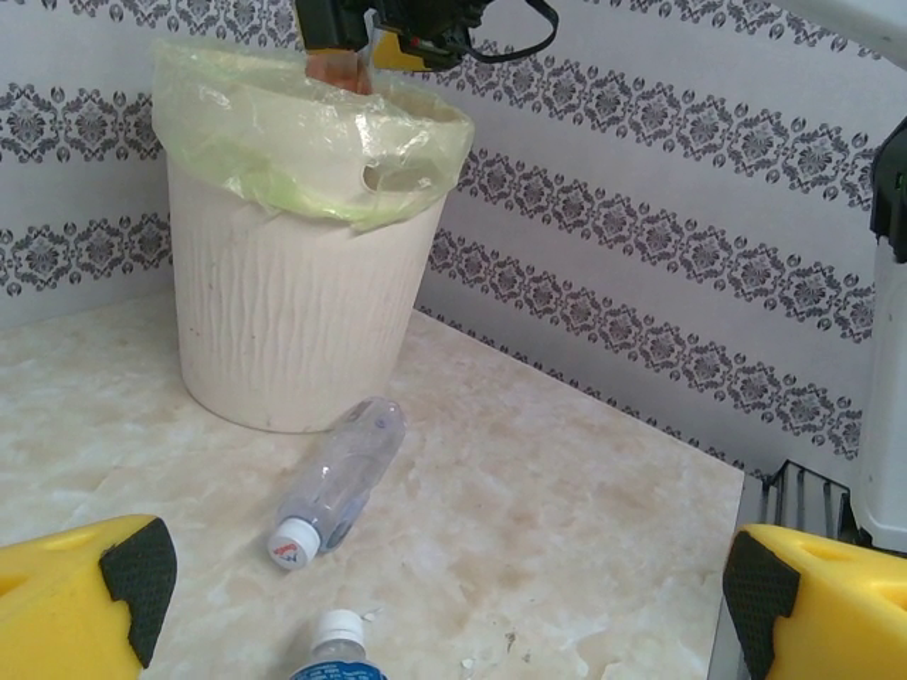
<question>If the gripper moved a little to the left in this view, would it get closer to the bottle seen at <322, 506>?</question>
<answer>Yes.</answer>
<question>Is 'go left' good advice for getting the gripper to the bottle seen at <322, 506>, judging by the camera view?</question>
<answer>Yes.</answer>
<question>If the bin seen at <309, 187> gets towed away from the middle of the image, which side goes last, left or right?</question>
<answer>Right.</answer>
